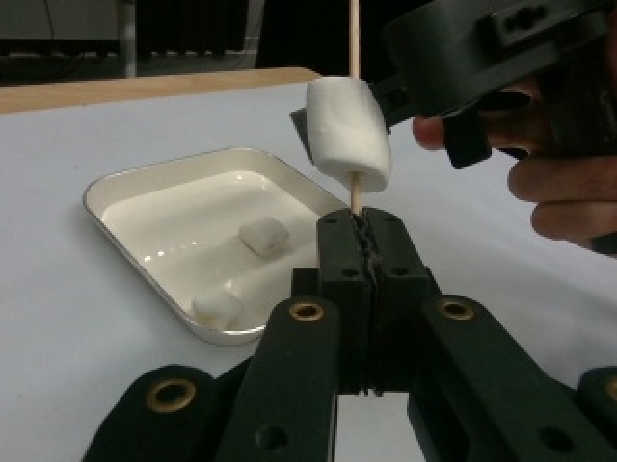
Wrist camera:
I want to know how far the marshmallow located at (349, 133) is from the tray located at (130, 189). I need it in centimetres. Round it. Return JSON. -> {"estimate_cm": 19}
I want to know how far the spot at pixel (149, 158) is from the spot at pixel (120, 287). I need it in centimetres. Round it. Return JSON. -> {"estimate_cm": 14}
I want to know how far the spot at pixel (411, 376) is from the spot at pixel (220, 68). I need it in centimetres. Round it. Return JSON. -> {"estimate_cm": 229}
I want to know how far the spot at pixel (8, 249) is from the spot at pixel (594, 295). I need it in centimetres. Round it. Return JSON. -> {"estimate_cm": 41}
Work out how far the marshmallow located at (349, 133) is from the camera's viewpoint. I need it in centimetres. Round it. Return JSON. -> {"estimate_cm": 14}
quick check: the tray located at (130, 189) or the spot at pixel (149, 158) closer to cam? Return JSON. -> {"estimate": "tray located at (130, 189)"}
